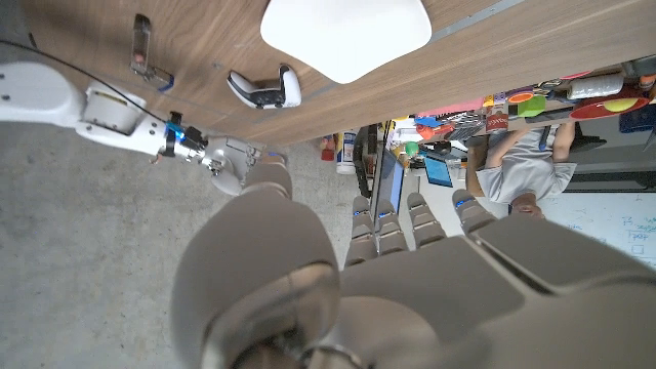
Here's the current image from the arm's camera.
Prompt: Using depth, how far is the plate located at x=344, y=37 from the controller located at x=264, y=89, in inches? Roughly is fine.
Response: approx. 9 inches

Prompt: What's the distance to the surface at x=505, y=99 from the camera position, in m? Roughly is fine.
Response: approx. 0.75 meters

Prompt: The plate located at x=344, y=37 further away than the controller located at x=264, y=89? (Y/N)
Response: N

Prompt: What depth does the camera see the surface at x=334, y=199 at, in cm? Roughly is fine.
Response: approx. 147 centimeters

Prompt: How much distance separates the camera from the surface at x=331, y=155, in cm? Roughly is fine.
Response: approx. 133 centimeters

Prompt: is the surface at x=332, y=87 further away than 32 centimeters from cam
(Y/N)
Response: Y

